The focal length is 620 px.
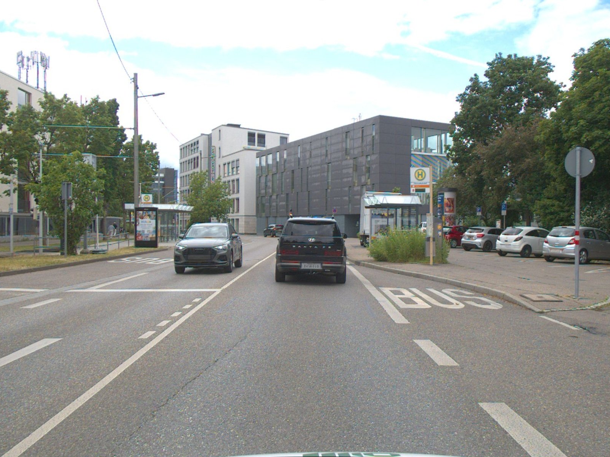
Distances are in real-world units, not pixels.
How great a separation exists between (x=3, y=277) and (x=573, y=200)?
28069mm

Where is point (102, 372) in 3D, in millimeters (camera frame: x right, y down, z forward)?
(-2046, 1389, 6290)

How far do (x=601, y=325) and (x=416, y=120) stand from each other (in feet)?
208

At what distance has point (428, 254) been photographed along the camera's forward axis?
74.3 ft

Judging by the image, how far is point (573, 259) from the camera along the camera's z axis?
26728 millimetres

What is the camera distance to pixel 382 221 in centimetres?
3184

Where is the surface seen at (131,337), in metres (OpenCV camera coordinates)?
(-2.31, 1.39, 8.29)

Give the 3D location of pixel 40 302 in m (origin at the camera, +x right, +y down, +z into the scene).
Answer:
(-5.19, 1.39, 12.19)

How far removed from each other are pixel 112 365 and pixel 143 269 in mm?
16313

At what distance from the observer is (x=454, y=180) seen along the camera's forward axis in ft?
161

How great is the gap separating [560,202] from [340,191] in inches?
1780

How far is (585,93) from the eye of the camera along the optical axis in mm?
28793

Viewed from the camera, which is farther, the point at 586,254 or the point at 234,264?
the point at 586,254

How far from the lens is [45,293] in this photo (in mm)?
14253

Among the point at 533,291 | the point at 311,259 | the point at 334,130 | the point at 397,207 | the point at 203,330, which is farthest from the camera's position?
the point at 334,130

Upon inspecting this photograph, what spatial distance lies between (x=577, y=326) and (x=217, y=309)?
236 inches

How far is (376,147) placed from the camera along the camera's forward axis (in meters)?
68.8

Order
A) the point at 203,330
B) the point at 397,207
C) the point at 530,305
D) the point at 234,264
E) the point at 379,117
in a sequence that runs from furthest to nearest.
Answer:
1. the point at 379,117
2. the point at 397,207
3. the point at 234,264
4. the point at 530,305
5. the point at 203,330

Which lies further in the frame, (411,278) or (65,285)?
(411,278)

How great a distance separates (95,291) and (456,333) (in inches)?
357

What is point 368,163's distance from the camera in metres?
71.1

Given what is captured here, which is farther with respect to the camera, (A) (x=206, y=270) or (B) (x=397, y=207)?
(B) (x=397, y=207)

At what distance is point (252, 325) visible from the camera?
368 inches
